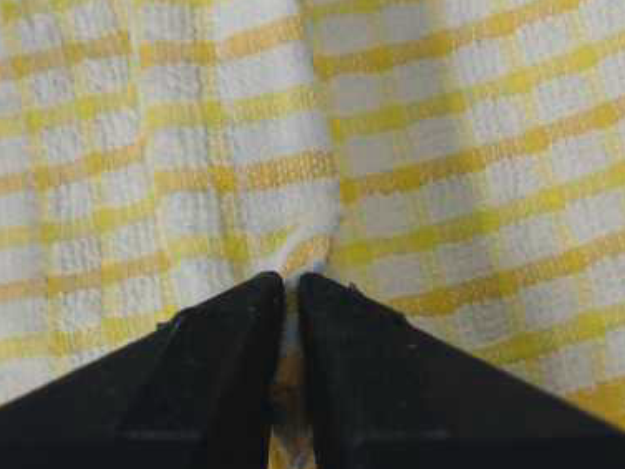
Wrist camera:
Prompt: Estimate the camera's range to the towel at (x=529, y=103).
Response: approximately 8.5 inches

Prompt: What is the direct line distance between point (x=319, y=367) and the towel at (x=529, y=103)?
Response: approximately 4.4 inches

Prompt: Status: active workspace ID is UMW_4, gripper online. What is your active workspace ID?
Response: UMW_4

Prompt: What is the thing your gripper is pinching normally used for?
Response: It looks like a kitchen towel, which is normally used for drying dishes or wiping up spills.

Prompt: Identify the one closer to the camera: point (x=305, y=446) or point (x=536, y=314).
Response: point (x=305, y=446)

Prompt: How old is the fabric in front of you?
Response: I can't tell how old the fabric is from this photo.

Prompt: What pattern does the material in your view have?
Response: It has a checked pattern of yellow and orange-yellow bands on white.

